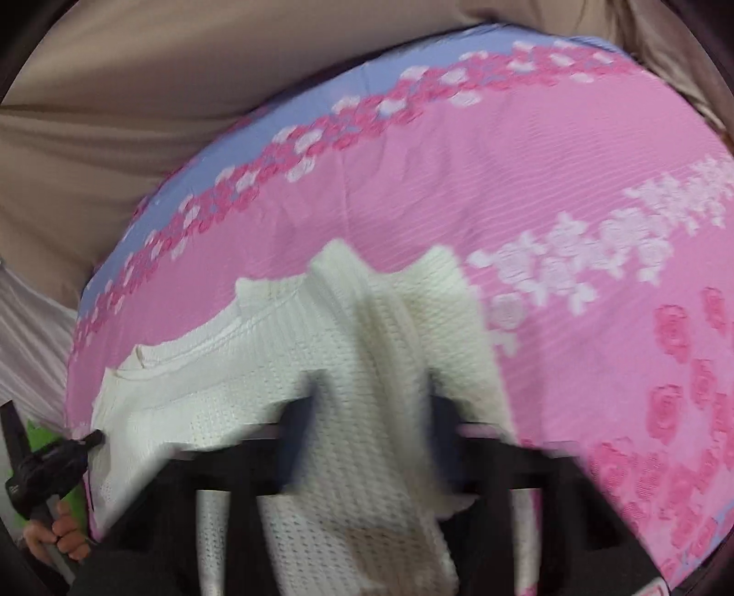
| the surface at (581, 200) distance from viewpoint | 14.9 centimeters |
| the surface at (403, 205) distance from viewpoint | 20.0 centimeters |
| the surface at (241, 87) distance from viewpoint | 38.8 centimeters |
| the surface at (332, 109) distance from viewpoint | 31.4 centimeters |
